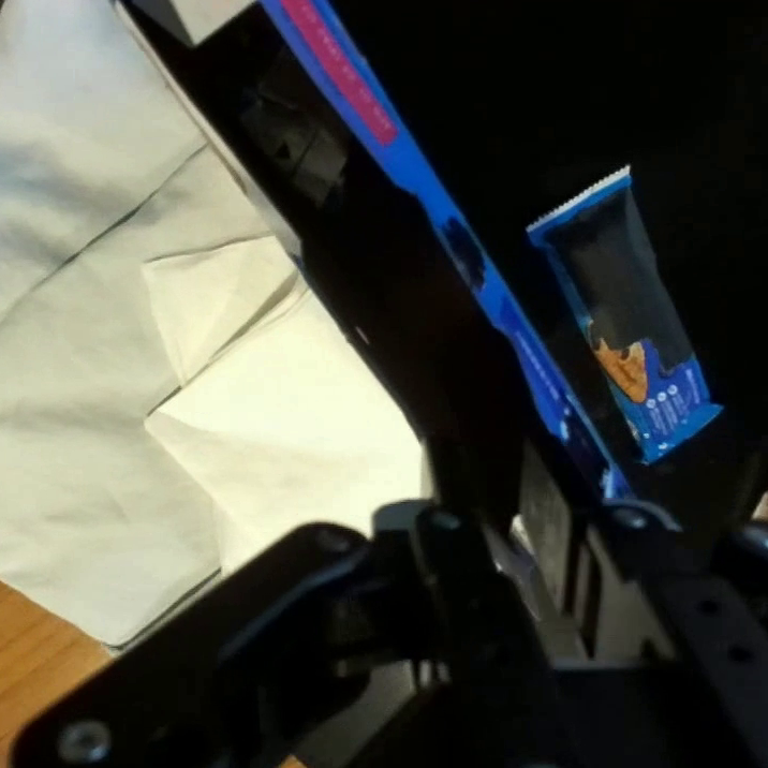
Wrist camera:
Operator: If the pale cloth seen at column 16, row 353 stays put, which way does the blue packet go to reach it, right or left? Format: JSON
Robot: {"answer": "left"}
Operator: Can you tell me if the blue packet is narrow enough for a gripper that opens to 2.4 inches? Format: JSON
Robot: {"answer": true}
